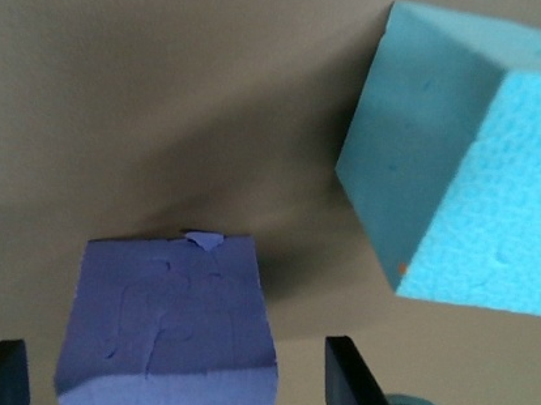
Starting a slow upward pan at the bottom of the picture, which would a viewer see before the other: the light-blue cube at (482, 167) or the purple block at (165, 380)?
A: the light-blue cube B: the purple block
B: the purple block

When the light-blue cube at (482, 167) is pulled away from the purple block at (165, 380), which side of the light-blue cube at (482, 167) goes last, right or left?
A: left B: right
A: left

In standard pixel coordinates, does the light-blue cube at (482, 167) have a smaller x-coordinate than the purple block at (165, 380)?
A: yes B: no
B: no

